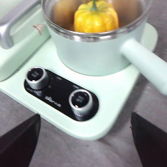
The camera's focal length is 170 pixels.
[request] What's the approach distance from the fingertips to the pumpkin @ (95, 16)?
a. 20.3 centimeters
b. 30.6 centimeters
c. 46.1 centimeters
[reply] a.
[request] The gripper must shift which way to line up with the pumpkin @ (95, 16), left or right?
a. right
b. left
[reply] a.
